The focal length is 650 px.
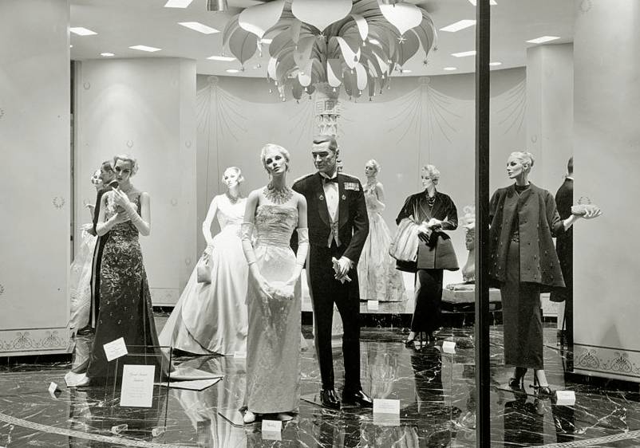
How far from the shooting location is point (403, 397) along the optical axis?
4.14 m

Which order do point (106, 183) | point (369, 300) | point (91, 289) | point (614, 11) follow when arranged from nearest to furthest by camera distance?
point (614, 11)
point (106, 183)
point (91, 289)
point (369, 300)

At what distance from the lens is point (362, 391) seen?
4031 mm

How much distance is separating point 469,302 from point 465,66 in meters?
2.32

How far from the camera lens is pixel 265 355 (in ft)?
11.7

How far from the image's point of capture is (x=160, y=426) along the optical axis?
3488mm

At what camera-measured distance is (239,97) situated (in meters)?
7.25

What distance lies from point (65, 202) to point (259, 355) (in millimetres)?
2625

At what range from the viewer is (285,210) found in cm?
360

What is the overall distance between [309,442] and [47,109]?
3.56 m

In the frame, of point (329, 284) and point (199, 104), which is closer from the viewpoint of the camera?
point (329, 284)

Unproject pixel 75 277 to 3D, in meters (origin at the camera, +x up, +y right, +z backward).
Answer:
(-0.56, -2.58, -6.87)

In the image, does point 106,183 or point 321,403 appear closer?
point 321,403

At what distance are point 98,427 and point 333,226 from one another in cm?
169

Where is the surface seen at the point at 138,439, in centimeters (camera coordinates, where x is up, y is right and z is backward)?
(-108, -91, -326)

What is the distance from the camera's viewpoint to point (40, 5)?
5.16 metres

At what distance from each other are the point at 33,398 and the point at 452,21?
440cm

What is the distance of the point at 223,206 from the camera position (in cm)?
570

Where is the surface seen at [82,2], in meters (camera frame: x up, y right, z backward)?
(1.88, -2.02, -5.53)

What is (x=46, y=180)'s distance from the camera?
523 cm

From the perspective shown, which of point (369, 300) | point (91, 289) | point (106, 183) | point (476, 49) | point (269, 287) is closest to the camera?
point (476, 49)

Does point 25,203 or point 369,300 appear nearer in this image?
point 25,203

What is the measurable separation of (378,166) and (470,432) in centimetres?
332
